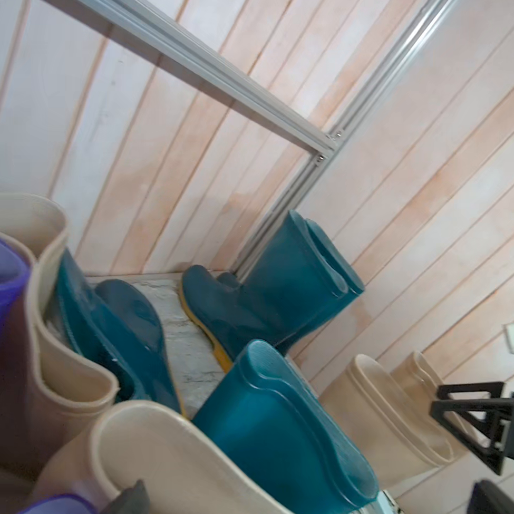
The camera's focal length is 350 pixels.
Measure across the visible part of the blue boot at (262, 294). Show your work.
Real size ≈ 27.4 cm
Opposite edges: (205, 331), (334, 248)
Size in pixels = √((334 - 205)² + (331 - 248)²) = 153 px
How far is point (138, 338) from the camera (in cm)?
42.3
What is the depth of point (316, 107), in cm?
68.2
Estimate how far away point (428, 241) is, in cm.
73.2
